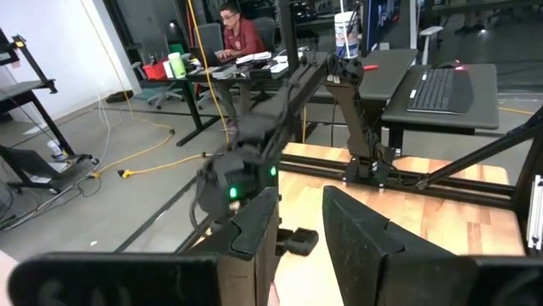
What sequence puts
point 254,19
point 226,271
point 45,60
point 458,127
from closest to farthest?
1. point 226,271
2. point 458,127
3. point 254,19
4. point 45,60

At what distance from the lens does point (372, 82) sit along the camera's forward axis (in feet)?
3.632

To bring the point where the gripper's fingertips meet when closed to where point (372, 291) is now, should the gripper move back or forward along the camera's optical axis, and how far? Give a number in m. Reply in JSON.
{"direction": "back", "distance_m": 0.046}

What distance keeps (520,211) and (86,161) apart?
12.605ft

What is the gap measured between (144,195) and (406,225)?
7.924ft

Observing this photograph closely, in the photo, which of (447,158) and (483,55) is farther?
(483,55)

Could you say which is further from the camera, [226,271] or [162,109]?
[162,109]

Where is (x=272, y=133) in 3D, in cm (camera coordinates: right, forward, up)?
(-0.2, 40.5, 3.2)

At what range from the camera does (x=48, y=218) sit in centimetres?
246.6

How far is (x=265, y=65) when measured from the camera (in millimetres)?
2323

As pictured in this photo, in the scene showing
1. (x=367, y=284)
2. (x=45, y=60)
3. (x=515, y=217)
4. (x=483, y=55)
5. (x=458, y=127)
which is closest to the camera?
(x=367, y=284)

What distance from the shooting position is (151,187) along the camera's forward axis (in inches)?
102.48

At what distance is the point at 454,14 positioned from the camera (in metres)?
3.303

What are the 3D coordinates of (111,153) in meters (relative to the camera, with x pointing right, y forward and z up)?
(-1.989, 3.335, 0.030)

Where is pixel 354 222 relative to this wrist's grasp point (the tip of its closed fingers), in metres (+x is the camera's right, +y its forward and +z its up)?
(0.012, -0.034, 0.001)

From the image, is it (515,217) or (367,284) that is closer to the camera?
(367,284)

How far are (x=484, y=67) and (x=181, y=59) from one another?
92.74 inches

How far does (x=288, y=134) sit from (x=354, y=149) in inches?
15.19

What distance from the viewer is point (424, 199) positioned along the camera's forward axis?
72.5 cm

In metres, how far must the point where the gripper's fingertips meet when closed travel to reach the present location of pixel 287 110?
0.327

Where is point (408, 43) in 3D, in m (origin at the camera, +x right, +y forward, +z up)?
(1.215, 2.462, 1.012)

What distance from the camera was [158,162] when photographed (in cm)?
299.1

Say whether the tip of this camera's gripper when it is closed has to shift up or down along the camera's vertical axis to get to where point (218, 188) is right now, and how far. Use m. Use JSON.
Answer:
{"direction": "down", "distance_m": 0.024}

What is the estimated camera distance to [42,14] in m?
3.874

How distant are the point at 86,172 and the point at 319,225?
323.0cm

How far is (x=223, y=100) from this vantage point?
276.0cm

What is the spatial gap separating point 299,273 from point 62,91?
17.130 ft
